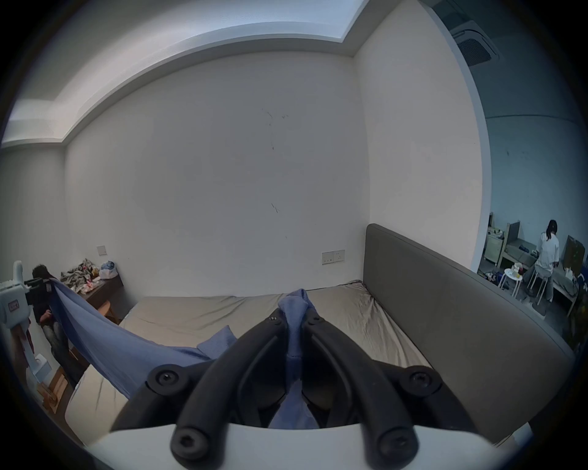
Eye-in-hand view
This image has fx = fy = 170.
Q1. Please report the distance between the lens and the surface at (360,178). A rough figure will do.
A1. Around 111 cm

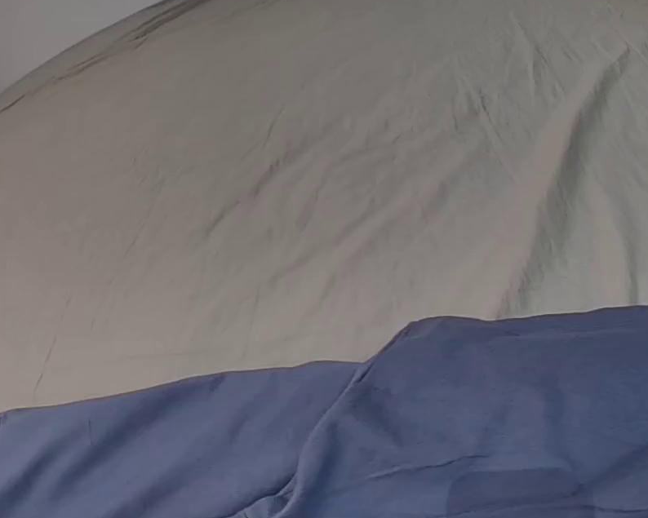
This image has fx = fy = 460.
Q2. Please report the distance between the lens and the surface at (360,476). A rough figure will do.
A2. Around 18 cm

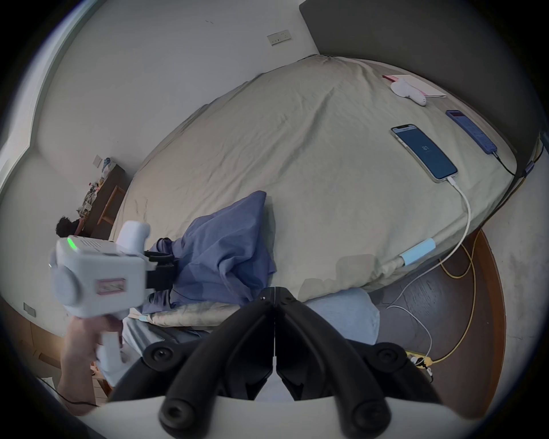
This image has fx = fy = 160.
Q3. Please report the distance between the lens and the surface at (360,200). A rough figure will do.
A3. Around 21 cm

